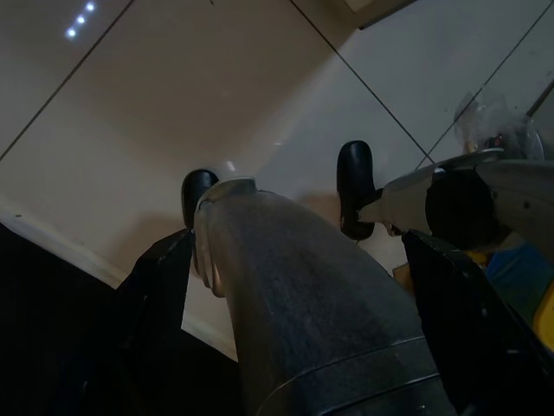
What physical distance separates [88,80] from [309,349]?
585 mm

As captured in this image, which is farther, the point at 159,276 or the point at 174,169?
the point at 174,169

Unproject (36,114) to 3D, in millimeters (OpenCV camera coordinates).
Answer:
(-375, -140, 536)

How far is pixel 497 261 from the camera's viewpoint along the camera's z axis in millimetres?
639

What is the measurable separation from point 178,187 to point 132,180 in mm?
76

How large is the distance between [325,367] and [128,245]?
56.9 cm

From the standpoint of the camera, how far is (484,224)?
0.323 meters

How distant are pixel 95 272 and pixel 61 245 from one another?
0.069 m

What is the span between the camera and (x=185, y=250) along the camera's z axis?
0.106 meters

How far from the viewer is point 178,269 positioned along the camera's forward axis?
98 mm

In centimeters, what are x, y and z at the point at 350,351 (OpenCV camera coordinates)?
(2.1, 4.4, 10.7)

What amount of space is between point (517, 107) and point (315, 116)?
0.456 metres

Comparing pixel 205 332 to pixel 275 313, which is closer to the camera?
pixel 275 313

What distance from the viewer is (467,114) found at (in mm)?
723

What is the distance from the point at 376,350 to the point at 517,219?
246mm

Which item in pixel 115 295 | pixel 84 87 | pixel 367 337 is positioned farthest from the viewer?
pixel 84 87

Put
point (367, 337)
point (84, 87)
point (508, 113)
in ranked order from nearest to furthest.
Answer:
point (367, 337), point (84, 87), point (508, 113)

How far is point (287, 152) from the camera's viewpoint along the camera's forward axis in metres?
0.648

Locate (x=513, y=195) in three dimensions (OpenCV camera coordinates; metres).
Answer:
(0.193, -0.009, 0.287)

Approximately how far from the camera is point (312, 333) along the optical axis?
0.113 m

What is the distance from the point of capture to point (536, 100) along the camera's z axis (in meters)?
0.755

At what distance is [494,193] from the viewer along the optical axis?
0.308 m

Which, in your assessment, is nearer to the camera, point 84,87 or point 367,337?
point 367,337
